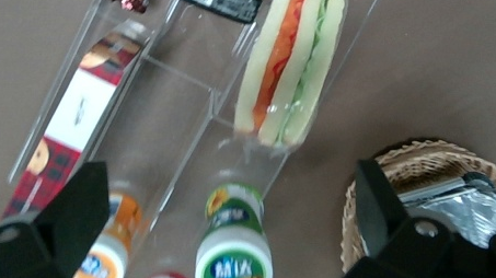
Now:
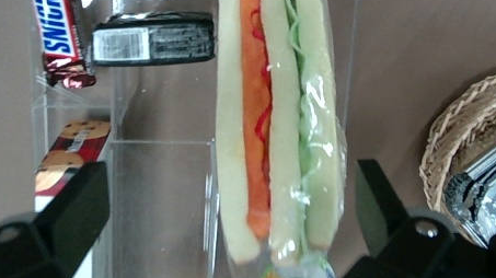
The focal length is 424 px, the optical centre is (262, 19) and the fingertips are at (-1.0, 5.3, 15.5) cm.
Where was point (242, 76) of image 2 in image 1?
[278, 33]
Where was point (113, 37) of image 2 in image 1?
out of view
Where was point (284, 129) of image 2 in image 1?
[292, 73]
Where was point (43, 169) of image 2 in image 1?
[92, 51]
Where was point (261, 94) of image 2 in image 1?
[285, 48]
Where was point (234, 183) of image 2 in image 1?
[252, 89]
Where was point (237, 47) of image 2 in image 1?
[281, 16]
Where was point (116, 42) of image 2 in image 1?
out of view
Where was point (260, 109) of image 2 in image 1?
[281, 57]
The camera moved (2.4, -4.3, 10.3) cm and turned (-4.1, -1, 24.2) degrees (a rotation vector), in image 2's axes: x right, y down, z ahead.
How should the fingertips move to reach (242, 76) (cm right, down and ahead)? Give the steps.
In image 1: (278, 33)
Lens distortion: small
Without the rotation = (278, 33) rotated by (4.1, 1, -24.2) degrees = (283, -6)
Shift in y = -6 - 76 = -82 px
Pixels from centre = -6 - 19 = -25 px
Depth = (focal length × move down - pixels from centre × move ahead) / shift = (424 × (-4.3) - (-25) × 10.3) / (-82) = (-1823.2 - (-257.5)) / (-82) = -1565.7 / (-82) = 19.1 cm
Right of the camera = (x - centre x) × depth / focal length = (242 - 262) × 19.1 / 424 = -0.9 cm
Down from the camera = (y - centre y) × depth / focal length = (76 - 19) × 19.1 / 424 = 2.6 cm
From the fingertips = (right, down, depth) - fingertips = (-0.9, 2.6, 19.1) - (-1.0, 5.3, 15.5) = (0.1, -2.7, 3.6) cm
Is that point where the fingertips would close? no
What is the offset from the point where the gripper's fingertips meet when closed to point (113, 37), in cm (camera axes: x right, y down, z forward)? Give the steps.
In image 1: out of view, so can't triangulate
Depth by eye ≈ 24.9 cm
Right of the camera = (x - centre x) × depth / focal length = (113 - 262) × 24.9 / 424 = -8.8 cm
Down from the camera = (y - centre y) × depth / focal length = (37 - 19) × 24.9 / 424 = 1.1 cm
From the fingertips = (right, down, depth) - fingertips = (-8.8, 1.1, 24.9) - (-1.0, 5.3, 15.5) = (-7.8, -4.2, 9.4) cm
Is that point where the fingertips would close? no
